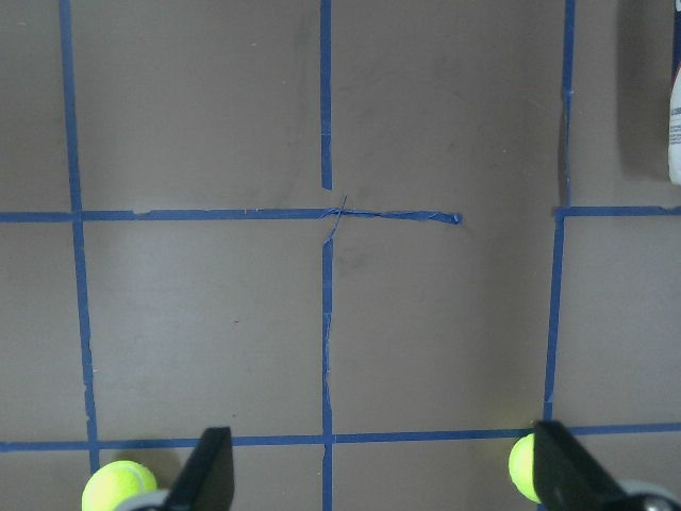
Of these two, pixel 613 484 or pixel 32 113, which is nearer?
pixel 613 484

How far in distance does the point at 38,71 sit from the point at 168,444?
38.9 cm

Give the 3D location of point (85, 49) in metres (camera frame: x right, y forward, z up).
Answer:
(-0.239, 0.459, 0.194)

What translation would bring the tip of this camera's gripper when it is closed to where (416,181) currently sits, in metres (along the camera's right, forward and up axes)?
(0.062, 0.331, 0.133)

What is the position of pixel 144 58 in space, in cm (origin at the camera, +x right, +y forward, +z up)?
(-18.6, 46.3, 18.7)

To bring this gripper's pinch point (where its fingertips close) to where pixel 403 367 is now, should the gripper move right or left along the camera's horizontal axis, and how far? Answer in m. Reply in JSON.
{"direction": "right", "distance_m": 0.053}

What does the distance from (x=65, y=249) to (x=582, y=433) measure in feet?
1.883

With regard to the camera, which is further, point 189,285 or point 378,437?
point 378,437

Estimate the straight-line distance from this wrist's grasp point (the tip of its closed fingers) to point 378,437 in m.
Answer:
0.393

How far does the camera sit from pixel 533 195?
1.635 feet

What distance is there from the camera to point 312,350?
1.678 feet

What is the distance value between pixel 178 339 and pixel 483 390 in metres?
0.324

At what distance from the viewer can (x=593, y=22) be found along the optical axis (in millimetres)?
476

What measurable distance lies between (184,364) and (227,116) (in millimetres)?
253

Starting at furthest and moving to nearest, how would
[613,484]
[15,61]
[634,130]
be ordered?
[634,130]
[15,61]
[613,484]

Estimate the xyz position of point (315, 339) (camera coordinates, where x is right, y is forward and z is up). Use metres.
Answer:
(-0.027, 0.510, -0.084)

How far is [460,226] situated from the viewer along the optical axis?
0.499 metres

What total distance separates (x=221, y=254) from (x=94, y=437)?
0.775 feet

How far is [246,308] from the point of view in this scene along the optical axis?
0.502m

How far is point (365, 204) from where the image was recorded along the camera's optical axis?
492 millimetres

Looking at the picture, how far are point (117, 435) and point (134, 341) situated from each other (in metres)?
0.105

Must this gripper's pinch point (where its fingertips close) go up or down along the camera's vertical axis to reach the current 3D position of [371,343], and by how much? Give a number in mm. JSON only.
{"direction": "down", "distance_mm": 32}

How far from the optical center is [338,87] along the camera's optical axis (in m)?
0.475

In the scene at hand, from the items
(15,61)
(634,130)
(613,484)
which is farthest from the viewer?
(634,130)

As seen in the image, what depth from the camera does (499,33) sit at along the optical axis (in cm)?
47.4

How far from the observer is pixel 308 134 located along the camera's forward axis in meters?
0.480
